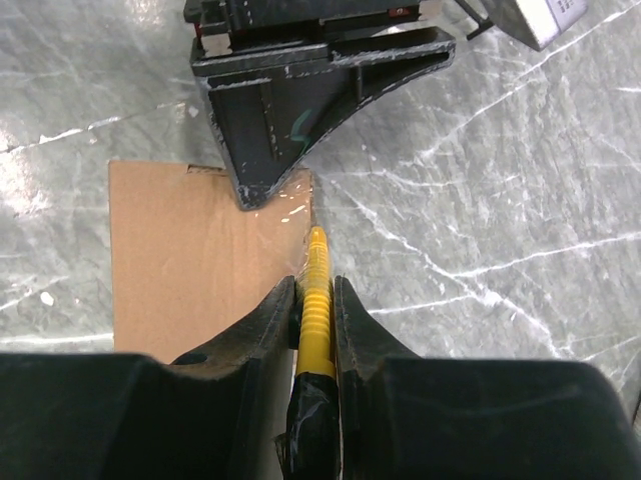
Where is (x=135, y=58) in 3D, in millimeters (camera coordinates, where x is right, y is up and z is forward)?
(-117, 109, 237)

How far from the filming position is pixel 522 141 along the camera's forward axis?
0.345 metres

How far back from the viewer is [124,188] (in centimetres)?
18.5

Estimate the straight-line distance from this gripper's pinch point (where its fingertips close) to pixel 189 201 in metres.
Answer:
0.087

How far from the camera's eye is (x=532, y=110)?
346mm

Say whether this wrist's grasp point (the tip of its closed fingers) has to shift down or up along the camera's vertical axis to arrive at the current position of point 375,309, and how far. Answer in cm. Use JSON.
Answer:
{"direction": "down", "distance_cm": 3.7}

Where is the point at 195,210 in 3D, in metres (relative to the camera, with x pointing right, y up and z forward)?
(-0.066, 0.014, 0.197)

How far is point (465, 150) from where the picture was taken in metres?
0.324

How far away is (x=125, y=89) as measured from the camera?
0.236 metres

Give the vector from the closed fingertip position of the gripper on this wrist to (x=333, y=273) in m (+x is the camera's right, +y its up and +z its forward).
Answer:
(0.009, -0.008, 0.142)

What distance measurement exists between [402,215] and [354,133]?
0.240ft

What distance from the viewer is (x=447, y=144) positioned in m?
0.318

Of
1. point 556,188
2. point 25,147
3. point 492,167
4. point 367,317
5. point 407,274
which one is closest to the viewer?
point 367,317

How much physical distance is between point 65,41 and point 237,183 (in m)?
0.144

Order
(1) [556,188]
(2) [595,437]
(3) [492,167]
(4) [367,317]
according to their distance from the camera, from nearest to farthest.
(2) [595,437]
(4) [367,317]
(3) [492,167]
(1) [556,188]

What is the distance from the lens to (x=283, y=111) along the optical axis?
165 millimetres

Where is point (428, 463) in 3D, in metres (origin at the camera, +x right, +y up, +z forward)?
(0.007, -0.017, 0.029)

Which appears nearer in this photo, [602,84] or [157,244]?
[157,244]

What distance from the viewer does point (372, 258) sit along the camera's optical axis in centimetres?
30.2

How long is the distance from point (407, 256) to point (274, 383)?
24.0 cm

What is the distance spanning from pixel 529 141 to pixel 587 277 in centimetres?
15.2

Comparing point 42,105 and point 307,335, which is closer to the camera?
point 307,335

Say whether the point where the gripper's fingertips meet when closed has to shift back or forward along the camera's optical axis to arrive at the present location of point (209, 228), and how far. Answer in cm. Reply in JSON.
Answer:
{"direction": "forward", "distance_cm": 5.1}

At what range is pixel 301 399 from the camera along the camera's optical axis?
90 millimetres

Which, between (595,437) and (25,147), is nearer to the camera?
(595,437)

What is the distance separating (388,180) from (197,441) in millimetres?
270

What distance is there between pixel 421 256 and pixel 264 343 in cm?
24.9
